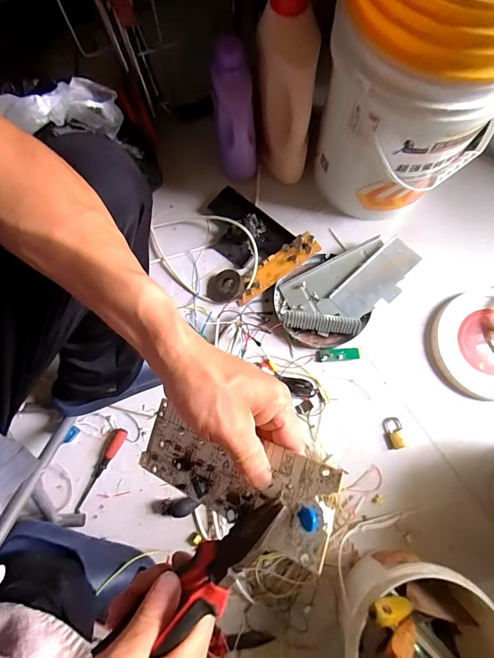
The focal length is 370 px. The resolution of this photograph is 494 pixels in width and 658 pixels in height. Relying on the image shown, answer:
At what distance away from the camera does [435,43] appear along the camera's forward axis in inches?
16.79

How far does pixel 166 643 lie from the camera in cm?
24.5

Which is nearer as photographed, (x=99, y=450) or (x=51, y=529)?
(x=51, y=529)

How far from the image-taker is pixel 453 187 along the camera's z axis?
82.9 centimetres

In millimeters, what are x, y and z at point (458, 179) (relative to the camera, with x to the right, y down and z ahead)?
(472, -333, 825)

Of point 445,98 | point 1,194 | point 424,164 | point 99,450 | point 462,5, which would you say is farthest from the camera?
point 99,450

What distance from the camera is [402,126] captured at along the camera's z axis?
55.5 cm

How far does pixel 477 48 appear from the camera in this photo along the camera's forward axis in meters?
0.419

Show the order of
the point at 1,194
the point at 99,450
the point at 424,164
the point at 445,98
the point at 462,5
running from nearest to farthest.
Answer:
1. the point at 1,194
2. the point at 462,5
3. the point at 445,98
4. the point at 424,164
5. the point at 99,450

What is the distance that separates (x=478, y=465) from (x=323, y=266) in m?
0.486

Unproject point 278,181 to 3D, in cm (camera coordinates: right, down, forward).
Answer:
(7.3, -34.3, 86.1)

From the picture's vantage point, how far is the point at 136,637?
24.2 cm

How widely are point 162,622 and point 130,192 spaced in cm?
35.8

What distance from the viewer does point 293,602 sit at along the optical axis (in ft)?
2.075

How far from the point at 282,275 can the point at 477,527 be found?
59.6 cm

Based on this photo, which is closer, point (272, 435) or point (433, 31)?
point (272, 435)

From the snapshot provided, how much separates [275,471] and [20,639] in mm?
408

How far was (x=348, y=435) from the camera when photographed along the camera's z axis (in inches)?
28.46

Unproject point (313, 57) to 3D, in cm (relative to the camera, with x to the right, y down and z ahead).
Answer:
(11.5, -47.2, 64.3)

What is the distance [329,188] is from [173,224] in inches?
13.87

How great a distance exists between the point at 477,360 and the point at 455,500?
27.2 cm

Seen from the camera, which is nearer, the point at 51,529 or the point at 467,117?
the point at 467,117

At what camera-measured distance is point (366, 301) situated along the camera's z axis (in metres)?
0.758
